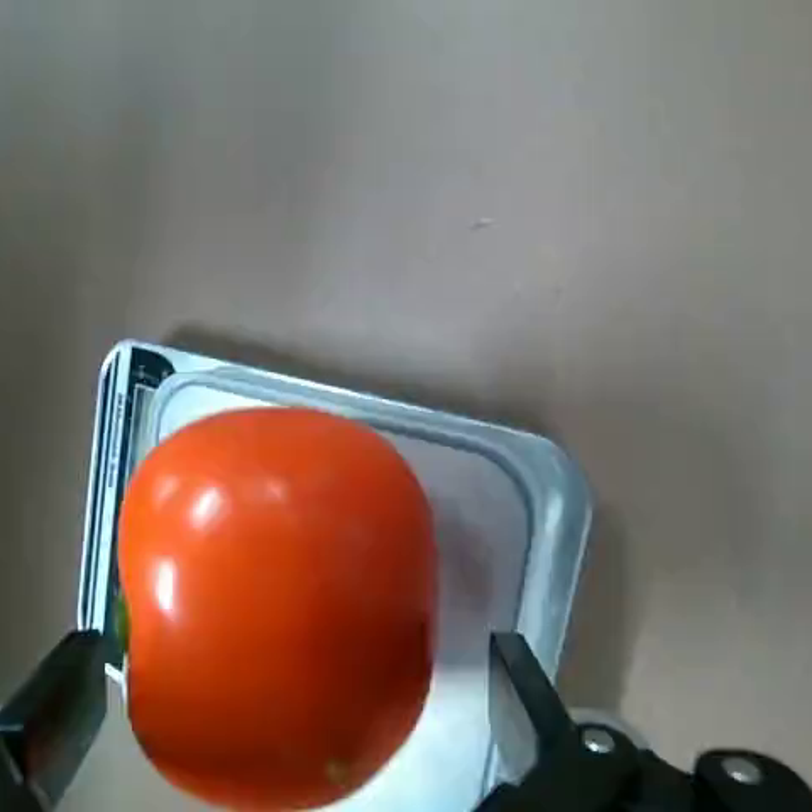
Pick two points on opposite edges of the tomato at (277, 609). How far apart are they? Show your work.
True size ≈ 6.7 cm
Opposite edges: (127, 609), (435, 609)
Size in the image = 435 - 127 = 308 px
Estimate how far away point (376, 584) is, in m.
0.134
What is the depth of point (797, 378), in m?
0.162
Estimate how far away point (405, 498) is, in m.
0.145
